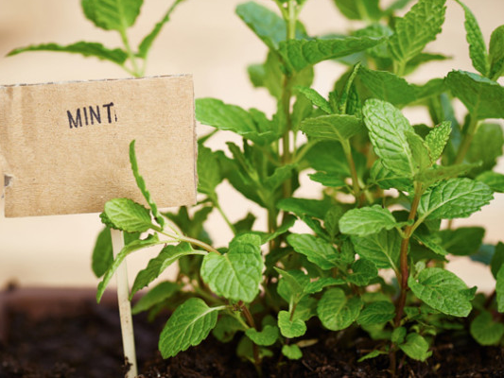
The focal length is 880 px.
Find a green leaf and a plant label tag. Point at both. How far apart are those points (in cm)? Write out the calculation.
Green leaf: pixel (78, 50), depth ≈ 39.0 cm
Plant label tag: pixel (95, 143), depth ≈ 35.8 cm
Gap in the image plane ≈ 4.3 cm
Depth gap = 39.0 - 35.8 = 3.2 cm
Total distance = √(gap in the image plane² + depth gap²) = √(4.3² + 3.2²) = 5.4 cm
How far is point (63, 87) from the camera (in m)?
0.35
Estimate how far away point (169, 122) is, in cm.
35.7
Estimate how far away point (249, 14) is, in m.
0.40
